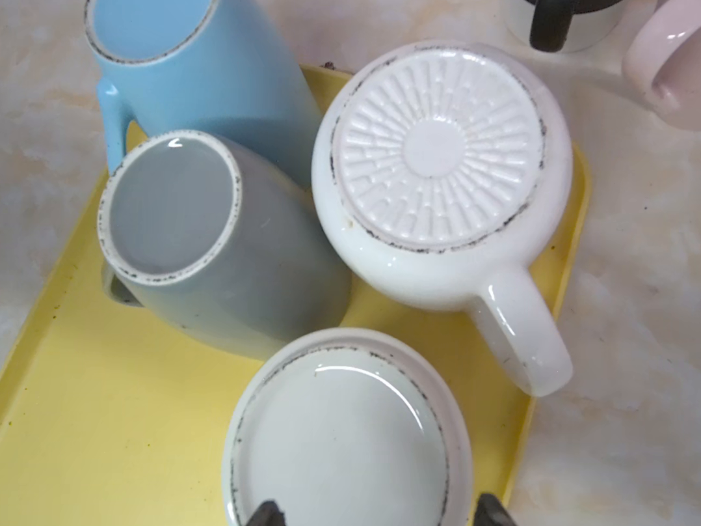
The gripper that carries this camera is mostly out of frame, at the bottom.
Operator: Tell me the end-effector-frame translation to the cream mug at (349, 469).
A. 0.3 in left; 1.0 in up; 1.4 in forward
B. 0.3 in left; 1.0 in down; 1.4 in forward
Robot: B.
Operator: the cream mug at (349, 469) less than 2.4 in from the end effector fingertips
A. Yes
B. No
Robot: A.
